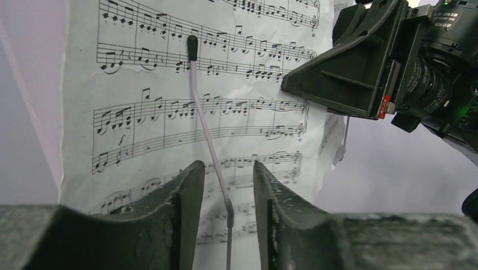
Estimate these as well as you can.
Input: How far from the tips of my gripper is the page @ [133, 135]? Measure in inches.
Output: 2.2 in
